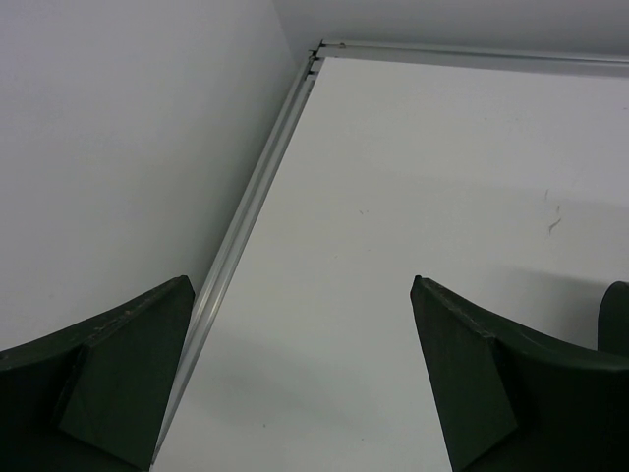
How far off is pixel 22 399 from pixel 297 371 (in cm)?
38.7

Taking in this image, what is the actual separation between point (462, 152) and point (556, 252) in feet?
0.529

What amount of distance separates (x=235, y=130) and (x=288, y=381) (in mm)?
370

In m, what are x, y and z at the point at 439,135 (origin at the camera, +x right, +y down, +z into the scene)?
(0.159, -0.133, 0.504)

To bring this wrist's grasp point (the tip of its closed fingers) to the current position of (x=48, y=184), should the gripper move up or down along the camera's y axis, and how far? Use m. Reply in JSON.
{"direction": "up", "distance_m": 0.066}

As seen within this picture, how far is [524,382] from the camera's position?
0.071 metres

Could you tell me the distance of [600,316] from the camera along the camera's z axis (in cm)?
37.2

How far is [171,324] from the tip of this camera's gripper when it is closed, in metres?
0.048

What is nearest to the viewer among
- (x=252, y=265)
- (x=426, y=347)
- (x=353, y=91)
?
(x=426, y=347)

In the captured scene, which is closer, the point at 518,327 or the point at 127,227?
the point at 518,327

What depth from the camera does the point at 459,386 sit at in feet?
0.339

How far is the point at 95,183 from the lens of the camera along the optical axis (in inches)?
15.44

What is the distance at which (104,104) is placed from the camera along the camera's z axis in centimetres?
38.1

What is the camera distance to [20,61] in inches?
12.05

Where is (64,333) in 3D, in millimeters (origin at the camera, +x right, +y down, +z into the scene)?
(-60, 23, 90)

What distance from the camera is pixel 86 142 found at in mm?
373

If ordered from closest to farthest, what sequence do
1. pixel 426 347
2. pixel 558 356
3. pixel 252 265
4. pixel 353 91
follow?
pixel 558 356
pixel 426 347
pixel 252 265
pixel 353 91

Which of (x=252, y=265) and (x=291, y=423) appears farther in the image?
(x=252, y=265)

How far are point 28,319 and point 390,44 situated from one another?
588mm

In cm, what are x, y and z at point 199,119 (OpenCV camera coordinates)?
(-15.8, -15.5, 50.8)

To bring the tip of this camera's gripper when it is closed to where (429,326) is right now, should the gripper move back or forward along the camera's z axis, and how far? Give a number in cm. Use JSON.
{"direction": "back", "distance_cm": 2.0}

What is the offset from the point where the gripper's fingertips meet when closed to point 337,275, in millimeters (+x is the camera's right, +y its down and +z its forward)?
(30, 29, 312)

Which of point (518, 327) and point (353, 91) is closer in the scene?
point (518, 327)

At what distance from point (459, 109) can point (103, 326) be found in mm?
520

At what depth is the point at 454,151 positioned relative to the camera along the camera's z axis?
0.489m

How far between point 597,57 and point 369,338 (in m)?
0.462

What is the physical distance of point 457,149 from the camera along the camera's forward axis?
0.489 m
